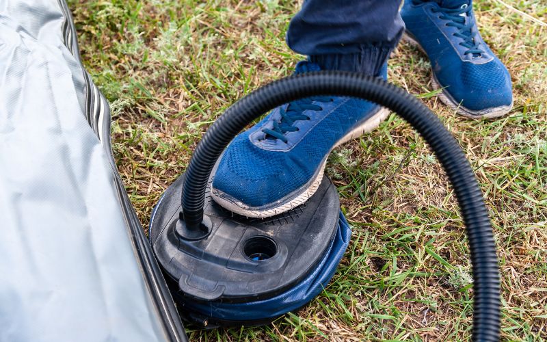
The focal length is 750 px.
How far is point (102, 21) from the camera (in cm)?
114.0
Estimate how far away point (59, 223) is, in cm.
70.3
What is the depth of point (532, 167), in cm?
97.9
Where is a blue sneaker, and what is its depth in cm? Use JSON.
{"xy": [289, 152], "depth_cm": 86.0}
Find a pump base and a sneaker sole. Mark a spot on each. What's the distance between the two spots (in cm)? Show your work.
Pump base: at (247, 256), depth ≈ 82.1 cm
Sneaker sole: at (305, 188), depth ≈ 86.1 cm
Gap in the image plane ≈ 9.8 cm
Depth gap = 86.1 - 82.1 = 4.0 cm
Distance = √(gap in the image plane² + depth gap²) = √(9.8² + 4.0²) = 10.6 cm
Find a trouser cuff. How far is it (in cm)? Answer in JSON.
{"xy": [355, 60], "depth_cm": 84.3}
